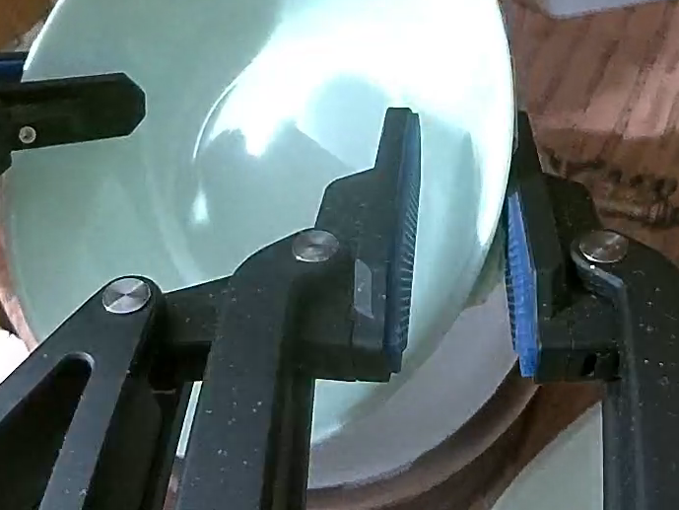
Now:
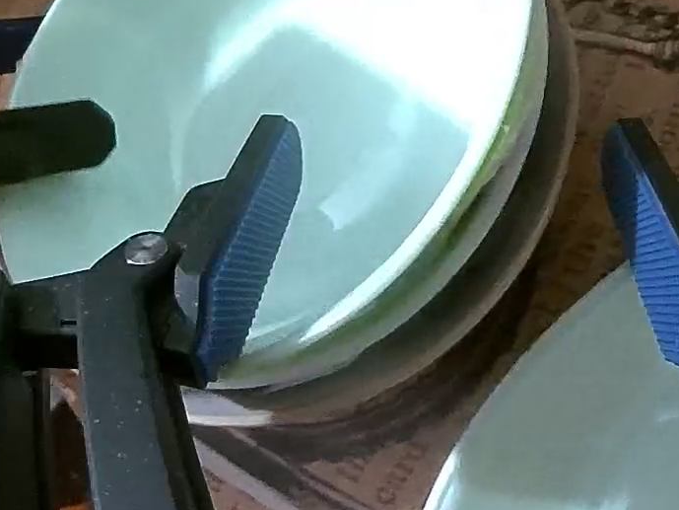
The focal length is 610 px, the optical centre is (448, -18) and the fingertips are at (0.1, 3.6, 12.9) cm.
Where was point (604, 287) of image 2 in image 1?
[589, 413]
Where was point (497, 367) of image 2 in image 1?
[507, 473]
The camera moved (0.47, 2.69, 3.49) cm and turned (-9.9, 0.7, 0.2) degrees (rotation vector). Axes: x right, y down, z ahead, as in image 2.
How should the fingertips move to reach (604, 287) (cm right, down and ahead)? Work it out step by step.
Same point in image 1: (589, 413)
Lens distortion: too large to triangulate
Estimated depth ≈ 11.1 cm
Right of the camera ≈ 3.2 cm
Down from the camera ≈ 6.2 cm
From the fingertips = (right, down, depth) - fingertips = (3.2, 6.2, 11.1) - (0.1, 3.6, 12.9) = (3.1, 2.6, -1.8) cm
Is that point where the fingertips would close? no
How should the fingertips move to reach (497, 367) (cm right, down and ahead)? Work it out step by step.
Same point in image 1: (507, 473)
Lens distortion: too large to triangulate
Estimated depth ≈ 13.0 cm
Right of the camera ≈ 1.2 cm
Down from the camera ≈ 9.6 cm
From the fingertips = (right, down, depth) - fingertips = (1.2, 9.6, 13.0) - (0.1, 3.6, 12.9) = (1.1, 6.0, 0.1) cm
Is that point where the fingertips would close? no
